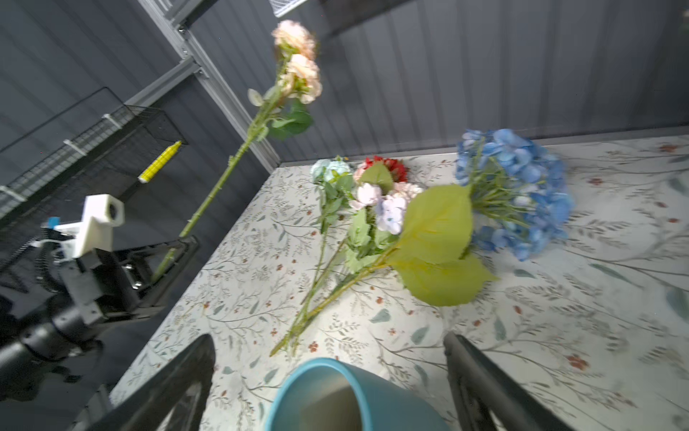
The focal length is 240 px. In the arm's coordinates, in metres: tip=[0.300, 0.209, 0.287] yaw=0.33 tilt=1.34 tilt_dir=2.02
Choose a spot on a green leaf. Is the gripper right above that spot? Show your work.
Green leaf: at (448, 283)
Where the gripper would land: (391, 402)
Error right in the picture: about 0.065 m
Error up in the picture: about 0.141 m
Picture right, in the arm's axes = (cos(yaw), sin(yaw)) = (cos(0.33), sin(0.33)) = (0.946, 0.324)
Picture up, in the arm's axes = (-sin(yaw), cos(yaw)) = (-0.324, 0.946)
Move = error right * picture right + error up * picture up = 0.065 * (0.946, 0.324) + 0.141 * (-0.324, 0.946) = (0.016, 0.154) m
Target = tip + move = (0.300, 0.209) + (0.016, 0.154) = (0.316, 0.363) m
Distance to move = sqrt(0.016^2 + 0.154^2) = 0.155 m
Lined up (within 0.02 m)? 0.155 >= 0.02, so no
